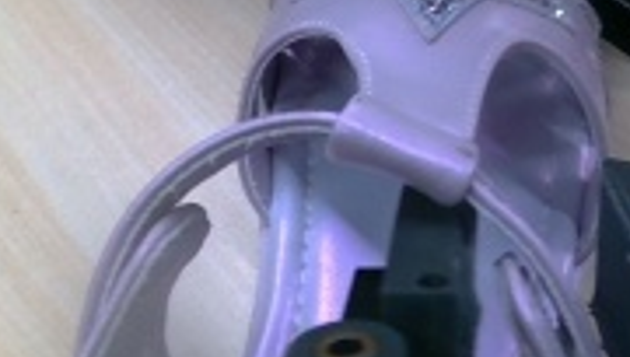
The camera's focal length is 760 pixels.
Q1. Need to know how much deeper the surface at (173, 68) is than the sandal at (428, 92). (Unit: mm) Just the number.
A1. 104

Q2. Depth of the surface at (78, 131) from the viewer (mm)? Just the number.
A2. 183

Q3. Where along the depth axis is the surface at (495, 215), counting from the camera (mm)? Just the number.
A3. 85

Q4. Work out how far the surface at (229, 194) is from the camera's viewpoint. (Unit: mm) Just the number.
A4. 166

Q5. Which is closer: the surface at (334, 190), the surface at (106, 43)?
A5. surface at (334, 190)

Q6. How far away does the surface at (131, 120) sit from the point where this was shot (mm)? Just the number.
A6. 183

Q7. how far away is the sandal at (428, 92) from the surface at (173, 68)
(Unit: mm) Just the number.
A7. 115

